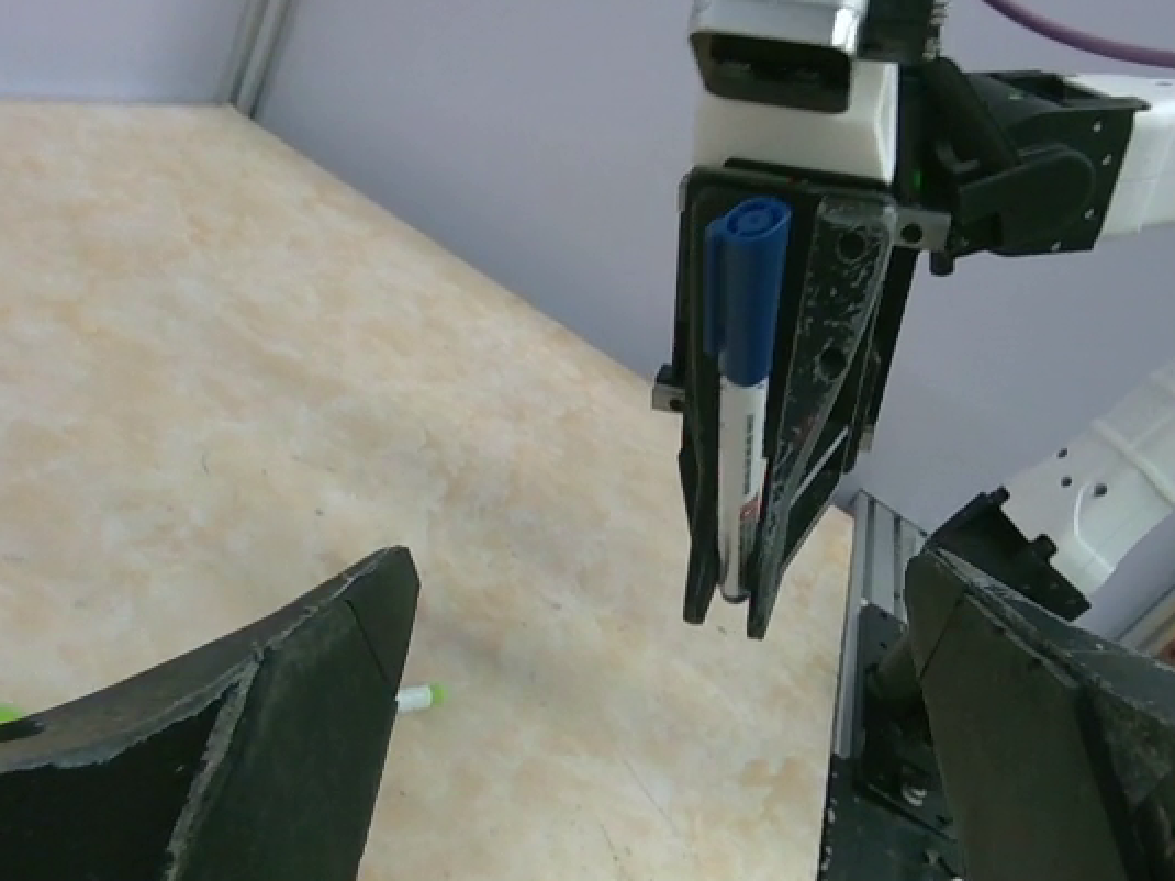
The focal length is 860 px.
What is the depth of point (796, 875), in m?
0.41
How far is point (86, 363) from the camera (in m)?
0.43
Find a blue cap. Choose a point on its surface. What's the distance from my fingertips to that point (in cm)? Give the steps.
Where the fingertips would meet: pixel (662, 568), depth ≈ 14.9 cm
Blue cap: pixel (745, 242), depth ≈ 15.5 cm
Ahead = object depth - fingertip depth = 15.5 - 14.9 = 0.6 cm
Right of the fingertips ≈ 1.5 cm
Down from the fingertips ≈ -5.8 cm
Total distance = √(ahead² + right² + down²) = √(0.6² + 1.5² + (-5.8)²) = 6.0 cm
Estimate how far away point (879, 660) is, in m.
0.59
